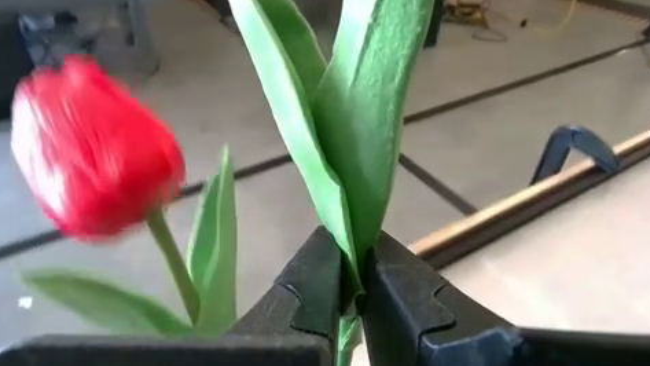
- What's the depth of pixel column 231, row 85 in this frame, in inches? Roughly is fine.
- 107 inches
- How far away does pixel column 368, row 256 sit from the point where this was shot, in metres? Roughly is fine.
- 0.09 metres
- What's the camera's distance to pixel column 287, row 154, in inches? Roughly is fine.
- 85 inches
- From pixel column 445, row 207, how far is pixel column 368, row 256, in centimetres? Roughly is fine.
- 190 centimetres
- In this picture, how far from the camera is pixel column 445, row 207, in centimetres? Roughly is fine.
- 192 centimetres
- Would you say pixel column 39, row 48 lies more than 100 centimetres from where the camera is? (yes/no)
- yes
